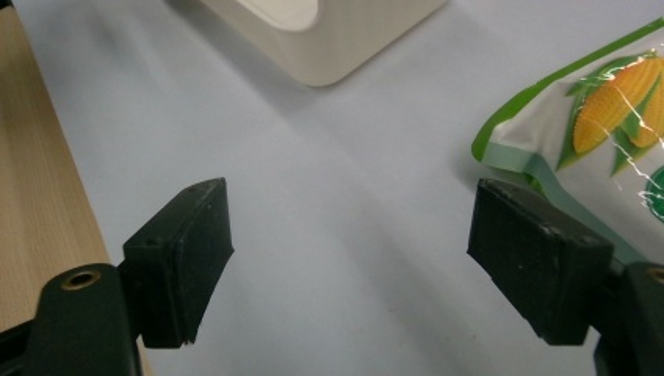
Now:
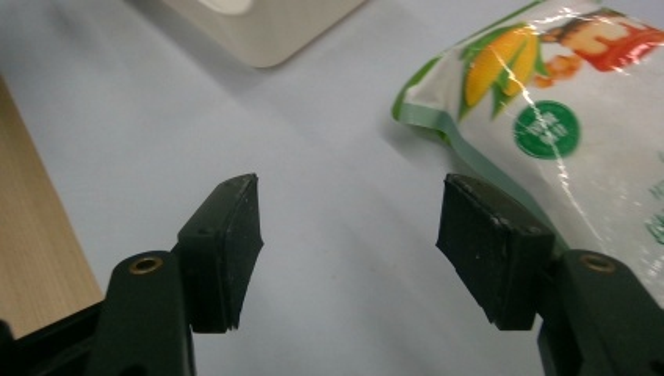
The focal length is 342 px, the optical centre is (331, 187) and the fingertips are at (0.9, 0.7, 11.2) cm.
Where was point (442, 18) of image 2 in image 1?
[522, 35]
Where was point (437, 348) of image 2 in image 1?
out of view
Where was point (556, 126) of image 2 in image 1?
out of view
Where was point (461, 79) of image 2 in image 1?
[567, 119]
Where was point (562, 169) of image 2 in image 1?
out of view
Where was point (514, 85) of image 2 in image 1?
[647, 134]
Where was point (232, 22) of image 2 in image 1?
[290, 39]
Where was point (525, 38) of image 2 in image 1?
[658, 74]
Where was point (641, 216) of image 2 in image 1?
out of view
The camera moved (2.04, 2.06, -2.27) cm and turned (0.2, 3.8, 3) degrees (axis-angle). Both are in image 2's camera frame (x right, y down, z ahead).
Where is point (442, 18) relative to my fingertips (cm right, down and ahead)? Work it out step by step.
In image 1: (522, 35)
Lens distortion: small
Without the rotation = (522, 35) rotated by (-0.2, -3.8, -3) degrees = (485, 33)
Shift in x = 485 - 442 = 43 px
Pixels from centre = 485 - 331 = 154 px
Depth = (focal length * move right - pixels from centre * move ahead) / shift = (342 * 2.04 - 154 * (-2.27)) / 43 = (697.68 - (-349.58)) / 43 = 1047.26 / 43 = 24.4 cm
Right of the camera ≈ 8.0 cm
Down from the camera ≈ -12.2 cm
From the fingertips = (right, down, depth) - fingertips = (8.0, -12.2, 24.4) - (0.9, 0.7, 11.2) = (7.1, -12.9, 13.2) cm
Between the fingers? no
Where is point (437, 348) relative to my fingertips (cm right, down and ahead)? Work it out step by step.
In image 1: out of view, so can't triangulate
Depth ≈ 13.7 cm
Right of the camera = (x - centre x) * depth / focal length = (437 - 331) * 13.7 / 342 = 4.2 cm
Down from the camera = (y - centre y) * depth / focal length = (348 - 187) * 13.7 / 342 = 6.4 cm
From the fingertips = (right, down, depth) - fingertips = (4.2, 6.4, 13.7) - (0.9, 0.7, 11.2) = (3.3, 5.7, 2.5) cm
Between the fingers? no
